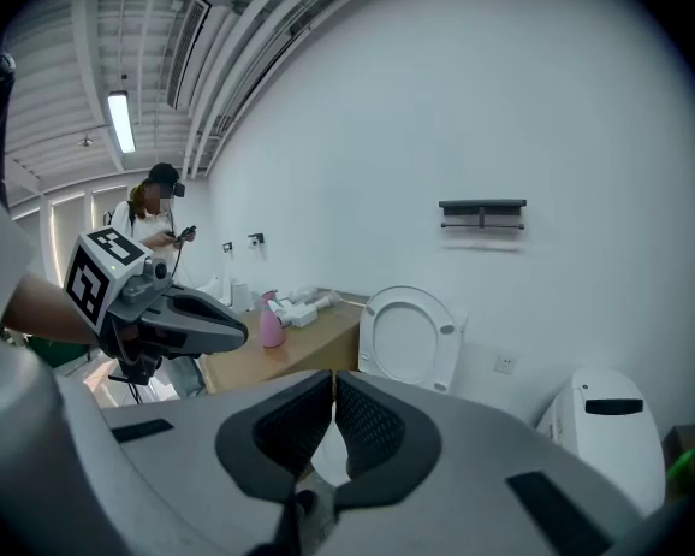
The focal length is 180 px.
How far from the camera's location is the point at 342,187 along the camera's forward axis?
96.5 centimetres

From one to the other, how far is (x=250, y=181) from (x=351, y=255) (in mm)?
1537

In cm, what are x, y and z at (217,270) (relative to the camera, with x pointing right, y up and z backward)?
(-276.4, 17.5, -330.8)

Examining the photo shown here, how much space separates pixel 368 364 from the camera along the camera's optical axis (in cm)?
71.3

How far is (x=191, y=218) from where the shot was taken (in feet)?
9.41

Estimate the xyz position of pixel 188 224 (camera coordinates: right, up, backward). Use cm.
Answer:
(-320.2, 110.7, -282.6)

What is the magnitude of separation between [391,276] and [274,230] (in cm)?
115.6

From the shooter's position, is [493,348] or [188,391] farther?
[188,391]

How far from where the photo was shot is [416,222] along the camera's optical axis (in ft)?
2.49

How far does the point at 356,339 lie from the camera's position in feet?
2.45

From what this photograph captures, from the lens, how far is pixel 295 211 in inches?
50.35

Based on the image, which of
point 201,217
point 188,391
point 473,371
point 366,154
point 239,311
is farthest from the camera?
point 201,217

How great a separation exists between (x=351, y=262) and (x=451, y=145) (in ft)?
2.47

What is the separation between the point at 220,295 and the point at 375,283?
2.97 metres

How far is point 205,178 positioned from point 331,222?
3900mm

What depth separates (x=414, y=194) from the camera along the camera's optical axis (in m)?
0.73

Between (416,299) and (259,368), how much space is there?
0.54m

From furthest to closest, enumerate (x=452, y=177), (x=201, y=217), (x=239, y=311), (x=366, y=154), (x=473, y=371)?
1. (x=201, y=217)
2. (x=239, y=311)
3. (x=366, y=154)
4. (x=473, y=371)
5. (x=452, y=177)

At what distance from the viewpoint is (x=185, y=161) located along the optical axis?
6.831ft

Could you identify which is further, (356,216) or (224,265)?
(224,265)

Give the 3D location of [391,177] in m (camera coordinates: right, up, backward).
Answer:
(0.208, 0.466, -0.776)

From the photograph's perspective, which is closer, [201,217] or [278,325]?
[278,325]

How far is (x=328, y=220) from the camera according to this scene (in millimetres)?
1086
